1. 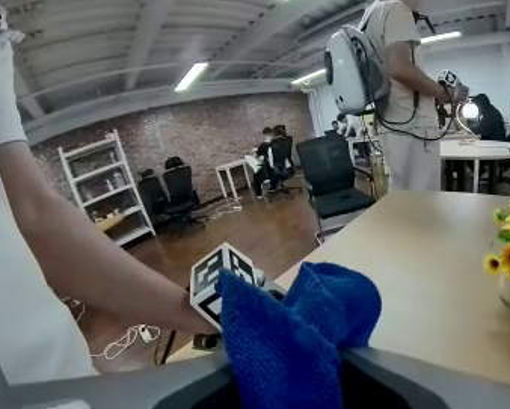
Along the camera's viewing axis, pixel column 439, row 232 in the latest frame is 44cm out.
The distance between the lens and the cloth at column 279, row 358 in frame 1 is 7cm.
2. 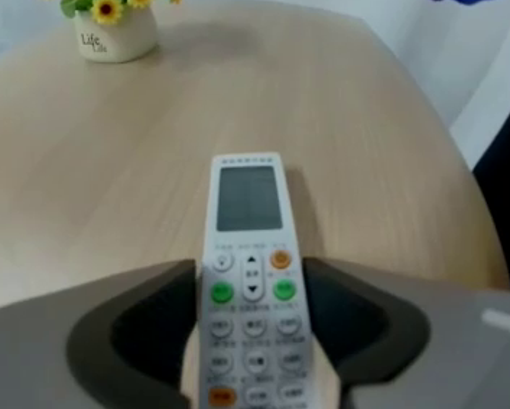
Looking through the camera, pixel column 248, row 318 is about 9cm away.
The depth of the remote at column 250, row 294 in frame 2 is 9cm.
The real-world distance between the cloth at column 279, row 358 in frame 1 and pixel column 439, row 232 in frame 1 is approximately 57cm.
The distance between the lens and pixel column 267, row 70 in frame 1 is 477cm.
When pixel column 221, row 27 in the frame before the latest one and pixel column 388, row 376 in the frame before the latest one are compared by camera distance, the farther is pixel column 221, row 27 in the frame before the latest one.
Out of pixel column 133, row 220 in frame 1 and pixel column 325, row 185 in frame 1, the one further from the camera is pixel column 133, row 220 in frame 1.
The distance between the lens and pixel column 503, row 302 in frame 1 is 20cm.
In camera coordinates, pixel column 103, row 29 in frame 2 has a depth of 18cm.
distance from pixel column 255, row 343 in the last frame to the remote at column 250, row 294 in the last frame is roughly 2cm
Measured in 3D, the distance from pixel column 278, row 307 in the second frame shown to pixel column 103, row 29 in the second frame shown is 34cm.
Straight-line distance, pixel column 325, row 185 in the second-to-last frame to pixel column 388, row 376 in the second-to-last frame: 193cm.
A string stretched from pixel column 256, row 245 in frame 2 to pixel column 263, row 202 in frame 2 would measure 2cm.
